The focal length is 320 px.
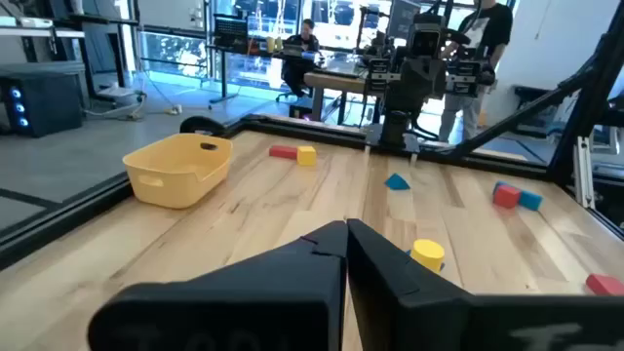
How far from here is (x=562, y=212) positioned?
0.560 meters

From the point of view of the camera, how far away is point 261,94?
482.1 cm

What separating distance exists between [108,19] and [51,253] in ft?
13.899

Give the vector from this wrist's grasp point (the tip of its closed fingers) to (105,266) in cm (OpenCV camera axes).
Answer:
(-22.2, 7.0, 20.7)

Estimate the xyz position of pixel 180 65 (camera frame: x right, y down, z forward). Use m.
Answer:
(-2.012, -1.695, 4.708)

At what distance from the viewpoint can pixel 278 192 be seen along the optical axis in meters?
0.505

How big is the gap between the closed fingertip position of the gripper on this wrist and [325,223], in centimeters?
33.1

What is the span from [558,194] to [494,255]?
0.349 meters

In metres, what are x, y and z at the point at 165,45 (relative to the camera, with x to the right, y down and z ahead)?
(-2.194, -1.956, 4.592)

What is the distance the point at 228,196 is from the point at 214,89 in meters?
4.842

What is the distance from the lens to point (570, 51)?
394.8 centimetres

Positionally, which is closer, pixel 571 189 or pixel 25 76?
pixel 571 189

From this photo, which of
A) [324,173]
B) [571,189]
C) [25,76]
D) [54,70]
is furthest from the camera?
[54,70]

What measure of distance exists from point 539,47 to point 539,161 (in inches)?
170.27

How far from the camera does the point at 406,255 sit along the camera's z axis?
0.250 feet

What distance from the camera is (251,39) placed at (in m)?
4.236

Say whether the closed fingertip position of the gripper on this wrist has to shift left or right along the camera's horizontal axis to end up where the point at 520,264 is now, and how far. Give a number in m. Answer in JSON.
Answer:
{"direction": "right", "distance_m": 0.252}

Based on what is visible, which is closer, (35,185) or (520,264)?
(520,264)

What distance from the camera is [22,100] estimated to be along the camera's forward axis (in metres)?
2.614

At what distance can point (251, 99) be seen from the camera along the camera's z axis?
15.393ft

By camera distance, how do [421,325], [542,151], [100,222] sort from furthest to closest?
[542,151] > [100,222] > [421,325]

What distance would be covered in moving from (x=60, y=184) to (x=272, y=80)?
3.197 m

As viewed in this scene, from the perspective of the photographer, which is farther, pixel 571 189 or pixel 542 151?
pixel 542 151

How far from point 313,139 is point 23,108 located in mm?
3130

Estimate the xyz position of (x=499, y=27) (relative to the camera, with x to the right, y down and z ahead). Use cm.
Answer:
(143.2, -117.2, 242.6)

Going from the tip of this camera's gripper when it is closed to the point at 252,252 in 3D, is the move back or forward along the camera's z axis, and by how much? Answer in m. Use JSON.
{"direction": "forward", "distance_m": 0.256}

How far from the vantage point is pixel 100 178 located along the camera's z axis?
2227 millimetres
